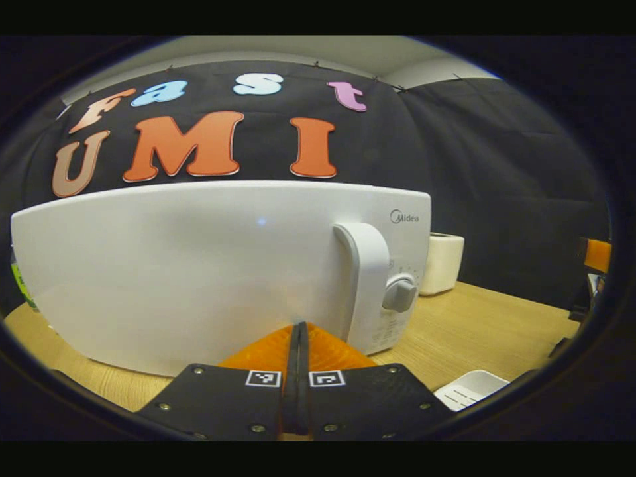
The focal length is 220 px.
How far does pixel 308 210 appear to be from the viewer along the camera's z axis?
0.396ft

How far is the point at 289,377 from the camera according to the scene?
2.72 inches

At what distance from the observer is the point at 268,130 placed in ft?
1.59

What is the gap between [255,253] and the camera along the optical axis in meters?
0.11

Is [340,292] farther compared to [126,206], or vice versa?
[340,292]

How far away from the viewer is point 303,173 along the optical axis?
51.7 centimetres

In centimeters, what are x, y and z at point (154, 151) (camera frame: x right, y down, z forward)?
(-40.9, -26.5, 38.1)

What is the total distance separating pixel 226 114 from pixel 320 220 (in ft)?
1.75

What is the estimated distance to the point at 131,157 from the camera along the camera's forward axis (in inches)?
14.04

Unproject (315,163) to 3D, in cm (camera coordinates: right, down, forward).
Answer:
(-0.3, -22.3, 52.8)

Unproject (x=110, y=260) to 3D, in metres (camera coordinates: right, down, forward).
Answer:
(-0.122, 0.015, 0.080)

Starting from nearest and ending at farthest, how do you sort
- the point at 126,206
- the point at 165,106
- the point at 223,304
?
the point at 126,206, the point at 223,304, the point at 165,106

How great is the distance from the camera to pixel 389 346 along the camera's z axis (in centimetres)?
18.6

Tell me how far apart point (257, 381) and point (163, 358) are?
11.3 centimetres

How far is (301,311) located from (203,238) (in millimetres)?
81

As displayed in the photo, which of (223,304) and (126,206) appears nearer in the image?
(126,206)

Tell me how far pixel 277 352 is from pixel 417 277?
13.8cm

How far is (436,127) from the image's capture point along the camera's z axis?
65.3 cm

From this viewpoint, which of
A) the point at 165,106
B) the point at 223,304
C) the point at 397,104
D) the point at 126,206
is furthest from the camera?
the point at 397,104

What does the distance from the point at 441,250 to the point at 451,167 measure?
1.846 feet

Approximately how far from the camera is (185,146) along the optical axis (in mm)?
411

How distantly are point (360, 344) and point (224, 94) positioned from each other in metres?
0.68

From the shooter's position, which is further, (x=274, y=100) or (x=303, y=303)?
(x=274, y=100)
